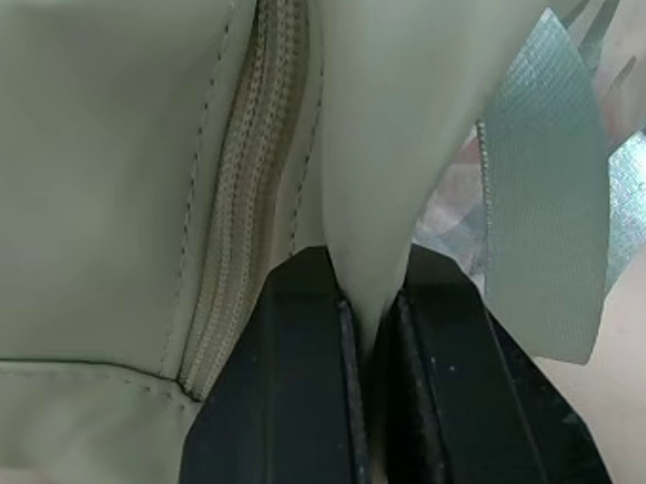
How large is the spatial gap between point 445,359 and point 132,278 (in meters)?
0.060

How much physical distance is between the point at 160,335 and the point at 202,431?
2.17 inches

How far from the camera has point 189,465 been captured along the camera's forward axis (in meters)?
0.064

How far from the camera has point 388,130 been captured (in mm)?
77

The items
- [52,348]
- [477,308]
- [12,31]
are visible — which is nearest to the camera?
[477,308]

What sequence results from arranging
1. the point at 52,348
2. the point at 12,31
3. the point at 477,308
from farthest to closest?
1. the point at 52,348
2. the point at 12,31
3. the point at 477,308

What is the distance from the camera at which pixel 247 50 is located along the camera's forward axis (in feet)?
0.309

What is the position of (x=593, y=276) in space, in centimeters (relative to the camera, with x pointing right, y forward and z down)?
(4.4, 12.4, 0.6)

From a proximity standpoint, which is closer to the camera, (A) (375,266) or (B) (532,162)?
(A) (375,266)

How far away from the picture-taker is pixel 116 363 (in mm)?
122

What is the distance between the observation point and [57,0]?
9.2 centimetres

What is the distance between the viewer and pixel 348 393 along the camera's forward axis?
0.066 metres

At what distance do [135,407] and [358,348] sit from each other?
59 millimetres

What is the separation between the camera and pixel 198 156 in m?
0.103

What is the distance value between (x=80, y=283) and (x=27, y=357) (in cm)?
2.0

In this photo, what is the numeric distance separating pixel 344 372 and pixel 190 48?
0.160 ft

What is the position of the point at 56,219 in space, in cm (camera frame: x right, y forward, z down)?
(-3.9, 10.8, -0.3)

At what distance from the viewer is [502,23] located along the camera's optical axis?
76mm

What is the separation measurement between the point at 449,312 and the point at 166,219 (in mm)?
51

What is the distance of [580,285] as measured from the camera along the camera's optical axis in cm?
12.5

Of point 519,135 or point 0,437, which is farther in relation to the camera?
point 0,437

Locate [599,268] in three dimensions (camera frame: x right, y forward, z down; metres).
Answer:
(0.045, 0.123, 0.004)

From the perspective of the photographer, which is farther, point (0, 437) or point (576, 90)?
point (0, 437)
